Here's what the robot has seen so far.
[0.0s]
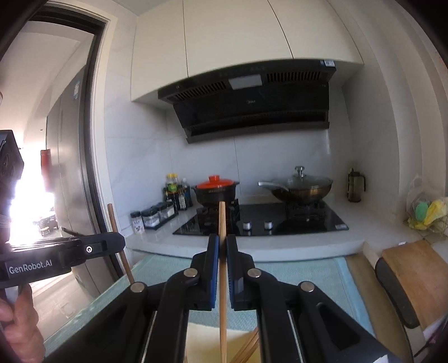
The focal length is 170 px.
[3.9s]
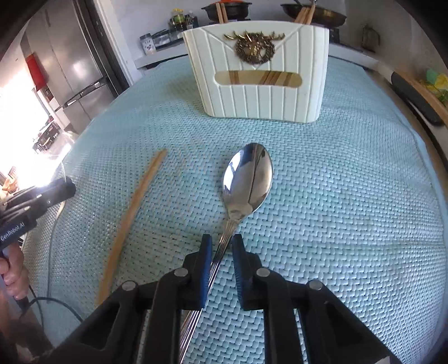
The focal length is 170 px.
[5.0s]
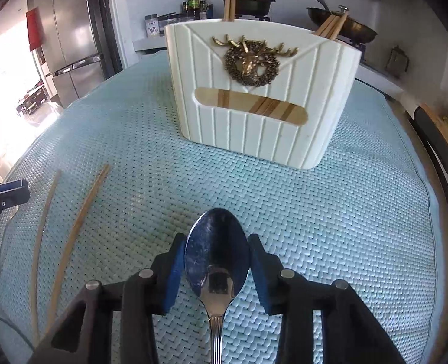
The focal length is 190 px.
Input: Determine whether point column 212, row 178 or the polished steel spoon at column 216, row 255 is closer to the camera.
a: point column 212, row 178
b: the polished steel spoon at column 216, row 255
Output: b: the polished steel spoon at column 216, row 255
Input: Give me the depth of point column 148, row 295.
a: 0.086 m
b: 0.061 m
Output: b: 0.061 m
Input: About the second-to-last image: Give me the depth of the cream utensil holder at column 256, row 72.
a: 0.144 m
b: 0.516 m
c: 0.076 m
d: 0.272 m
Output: a: 0.144 m
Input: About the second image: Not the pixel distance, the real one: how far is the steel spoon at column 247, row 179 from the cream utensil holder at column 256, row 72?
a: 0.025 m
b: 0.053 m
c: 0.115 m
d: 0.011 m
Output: c: 0.115 m
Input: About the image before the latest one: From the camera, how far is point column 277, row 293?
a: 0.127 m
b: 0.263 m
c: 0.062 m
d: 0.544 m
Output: c: 0.062 m
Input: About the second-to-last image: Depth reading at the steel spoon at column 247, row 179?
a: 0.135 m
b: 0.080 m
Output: a: 0.135 m
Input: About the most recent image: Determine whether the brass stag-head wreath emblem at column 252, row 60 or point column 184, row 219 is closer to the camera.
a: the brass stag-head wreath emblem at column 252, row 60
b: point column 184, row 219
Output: a: the brass stag-head wreath emblem at column 252, row 60
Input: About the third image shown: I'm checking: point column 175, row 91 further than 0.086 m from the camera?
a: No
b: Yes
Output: b: Yes
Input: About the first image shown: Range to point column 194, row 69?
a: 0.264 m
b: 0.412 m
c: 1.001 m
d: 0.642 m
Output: d: 0.642 m
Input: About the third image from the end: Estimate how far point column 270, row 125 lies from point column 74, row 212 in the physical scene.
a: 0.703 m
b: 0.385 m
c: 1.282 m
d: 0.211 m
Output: c: 1.282 m
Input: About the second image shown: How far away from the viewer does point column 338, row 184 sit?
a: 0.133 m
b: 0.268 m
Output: a: 0.133 m
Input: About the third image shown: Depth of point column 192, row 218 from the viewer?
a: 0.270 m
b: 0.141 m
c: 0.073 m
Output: b: 0.141 m
